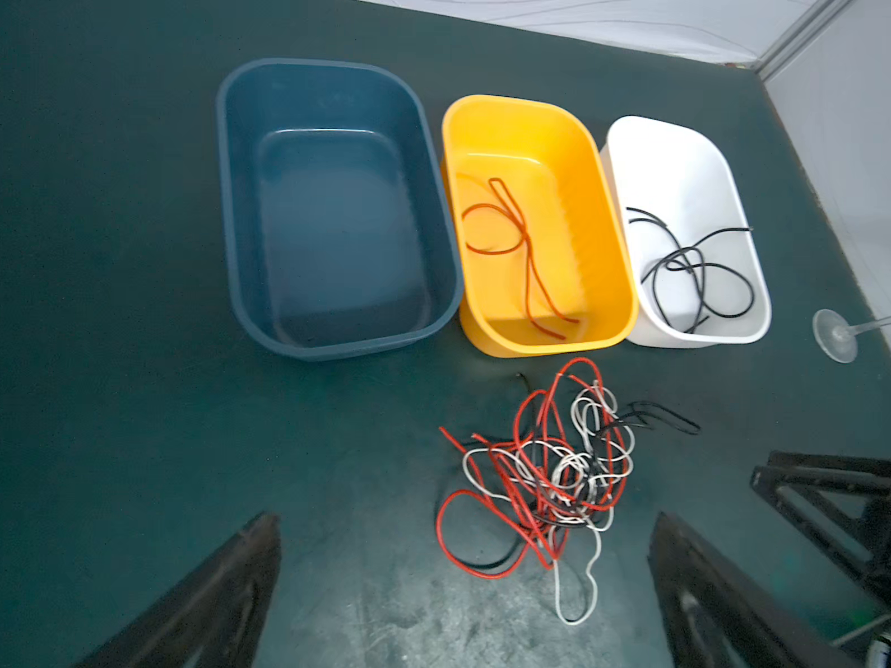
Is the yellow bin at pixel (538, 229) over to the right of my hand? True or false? True.
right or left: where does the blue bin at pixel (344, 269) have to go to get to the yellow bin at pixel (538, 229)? Right.
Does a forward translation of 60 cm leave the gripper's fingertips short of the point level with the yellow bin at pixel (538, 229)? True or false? False.
